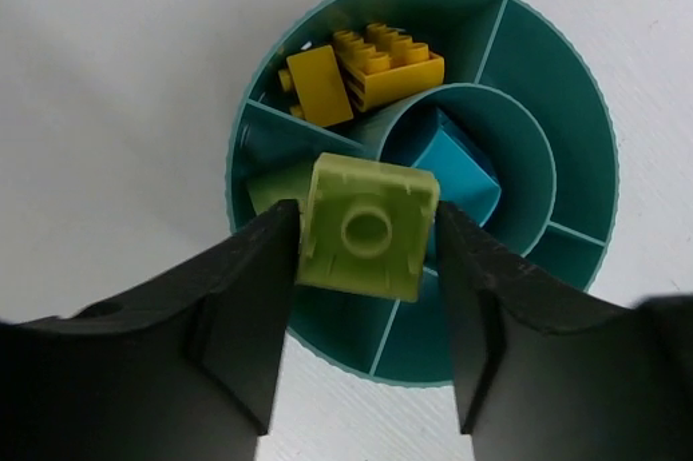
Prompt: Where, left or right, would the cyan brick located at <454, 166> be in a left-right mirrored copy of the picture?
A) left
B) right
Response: A

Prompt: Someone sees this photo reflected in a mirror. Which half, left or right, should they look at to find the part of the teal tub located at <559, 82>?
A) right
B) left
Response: B

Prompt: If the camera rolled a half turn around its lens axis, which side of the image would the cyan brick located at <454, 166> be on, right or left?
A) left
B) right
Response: A

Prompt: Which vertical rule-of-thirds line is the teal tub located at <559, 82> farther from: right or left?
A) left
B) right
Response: A

